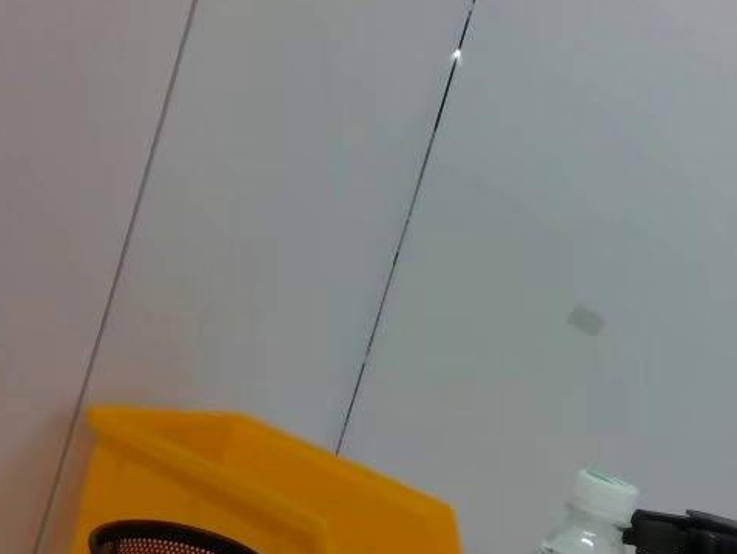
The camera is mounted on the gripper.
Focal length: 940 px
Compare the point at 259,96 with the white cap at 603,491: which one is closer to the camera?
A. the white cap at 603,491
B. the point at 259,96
A
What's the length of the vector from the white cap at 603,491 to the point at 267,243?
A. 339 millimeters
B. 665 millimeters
A
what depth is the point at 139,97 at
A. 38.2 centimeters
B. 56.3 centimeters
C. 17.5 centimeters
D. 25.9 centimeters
B
